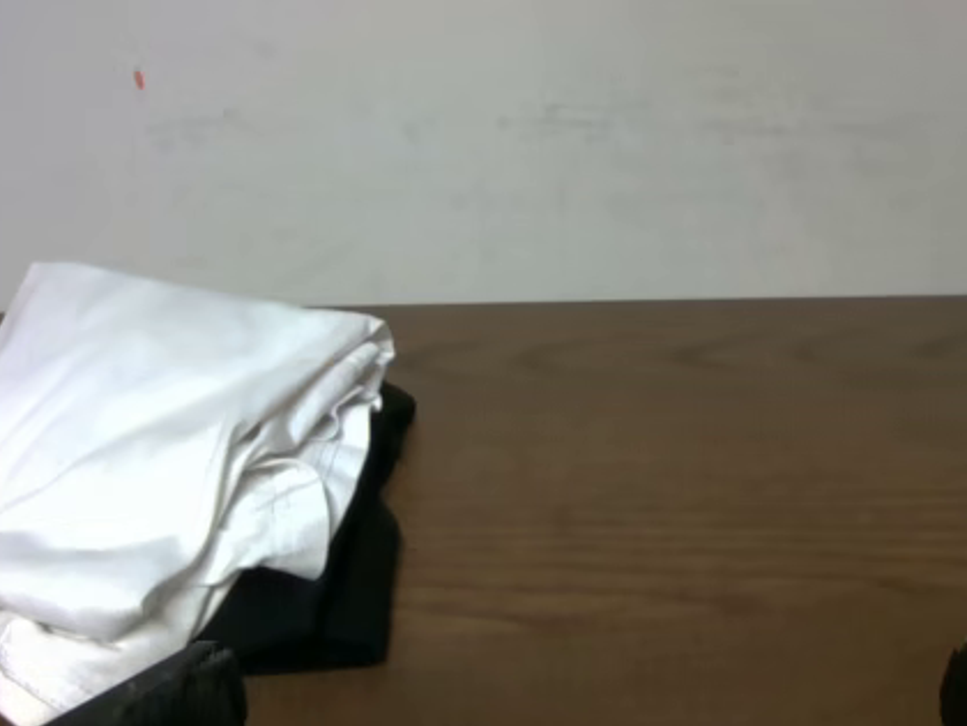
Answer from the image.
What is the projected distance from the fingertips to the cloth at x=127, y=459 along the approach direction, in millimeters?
Depth-wise, along the approach, the cloth at x=127, y=459 lies in front of the fingers by 180 mm.
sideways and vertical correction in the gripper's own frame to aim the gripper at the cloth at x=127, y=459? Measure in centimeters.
Aligning the claw with the cloth at x=127, y=459 in the tool frame takes 18 cm left and 7 cm down.
